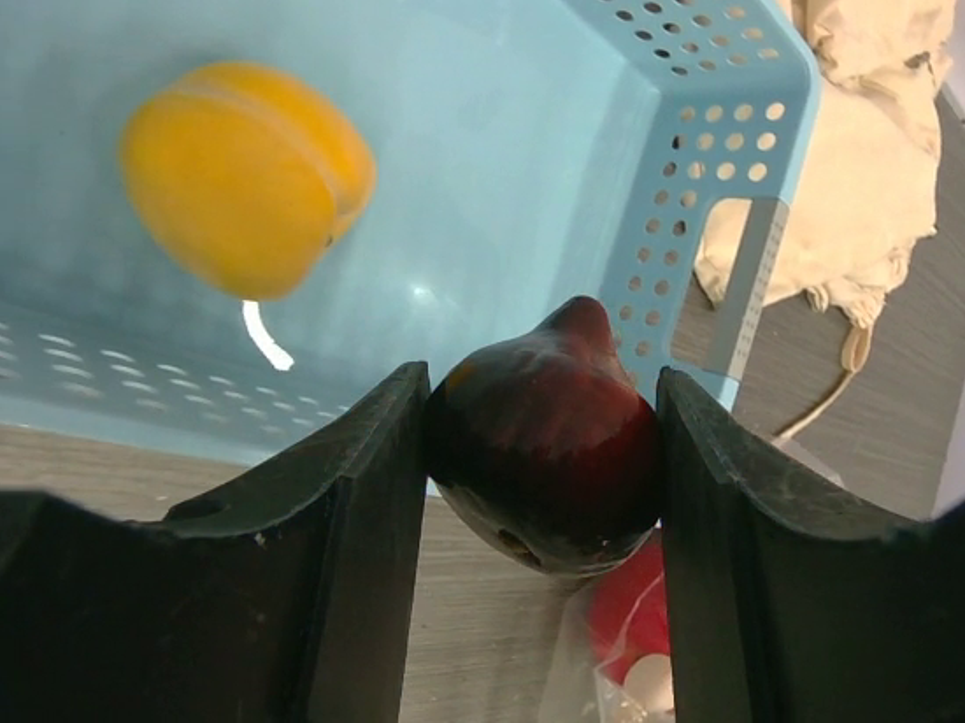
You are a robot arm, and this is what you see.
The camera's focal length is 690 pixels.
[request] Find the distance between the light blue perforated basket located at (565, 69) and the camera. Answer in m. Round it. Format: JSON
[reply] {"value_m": 0.31}
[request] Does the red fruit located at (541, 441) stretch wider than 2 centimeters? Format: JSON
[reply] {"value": true}
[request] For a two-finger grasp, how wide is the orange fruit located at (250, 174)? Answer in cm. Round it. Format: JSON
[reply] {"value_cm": 6}
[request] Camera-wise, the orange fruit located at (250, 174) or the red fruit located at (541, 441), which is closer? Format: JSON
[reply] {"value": "red fruit"}
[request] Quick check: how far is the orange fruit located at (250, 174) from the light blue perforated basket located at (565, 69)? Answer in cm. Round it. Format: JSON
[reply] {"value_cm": 17}
